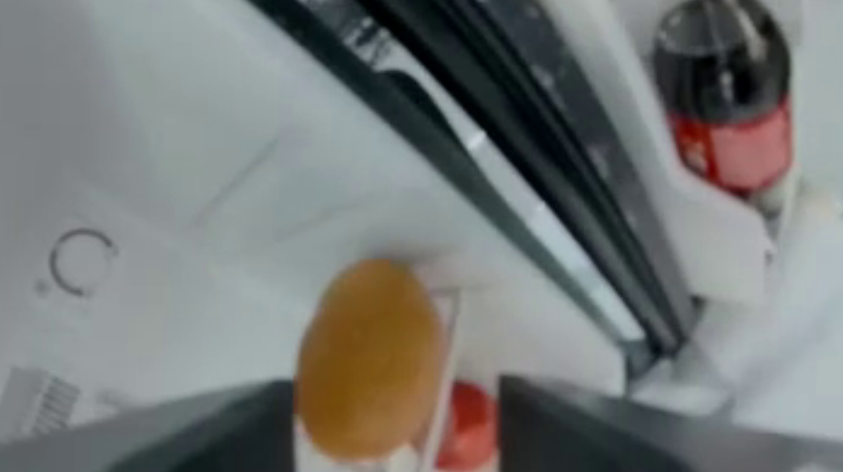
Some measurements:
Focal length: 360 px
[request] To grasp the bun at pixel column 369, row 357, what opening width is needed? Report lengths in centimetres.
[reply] 6 centimetres.
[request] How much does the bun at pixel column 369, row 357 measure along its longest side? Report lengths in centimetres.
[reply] 9 centimetres.
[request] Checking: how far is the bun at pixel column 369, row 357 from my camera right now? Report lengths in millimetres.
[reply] 138 millimetres.
